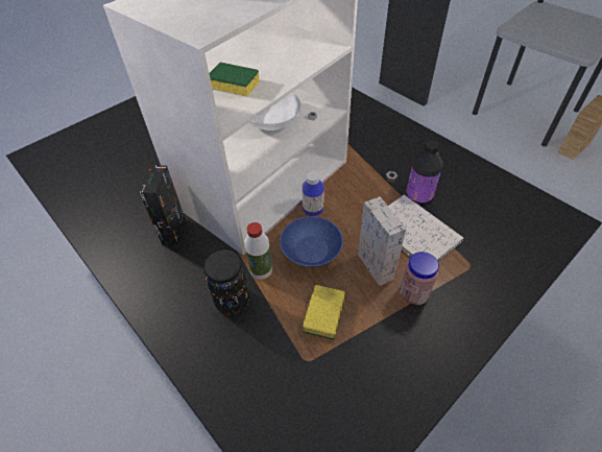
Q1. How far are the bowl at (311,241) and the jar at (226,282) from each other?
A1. approximately 26.7 centimetres

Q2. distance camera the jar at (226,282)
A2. approximately 81.7 centimetres

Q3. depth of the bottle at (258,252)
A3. approximately 88.5 centimetres

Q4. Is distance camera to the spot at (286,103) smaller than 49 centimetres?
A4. no

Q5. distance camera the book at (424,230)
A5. approximately 101.8 centimetres

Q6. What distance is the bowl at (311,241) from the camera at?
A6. approximately 101.9 centimetres

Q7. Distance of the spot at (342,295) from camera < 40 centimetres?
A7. no

